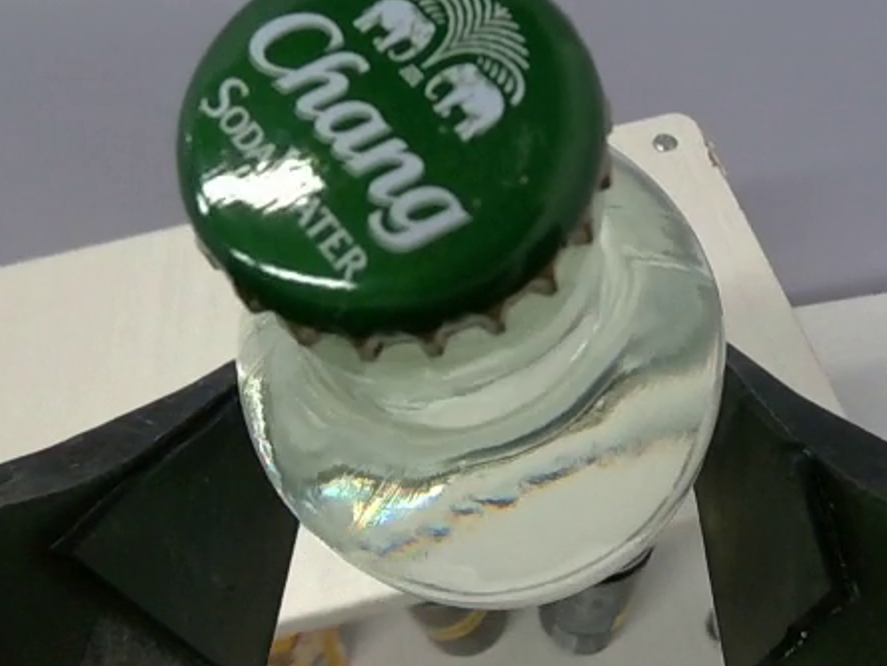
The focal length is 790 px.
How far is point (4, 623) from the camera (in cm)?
6.0
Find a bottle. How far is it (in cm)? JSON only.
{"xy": [484, 347], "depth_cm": 7.4}
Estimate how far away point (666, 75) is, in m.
0.50
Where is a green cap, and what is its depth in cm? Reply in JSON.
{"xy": [390, 147], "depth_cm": 6.6}
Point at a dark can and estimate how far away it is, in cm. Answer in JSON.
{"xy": [582, 623], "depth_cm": 45.2}
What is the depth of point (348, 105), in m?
0.07
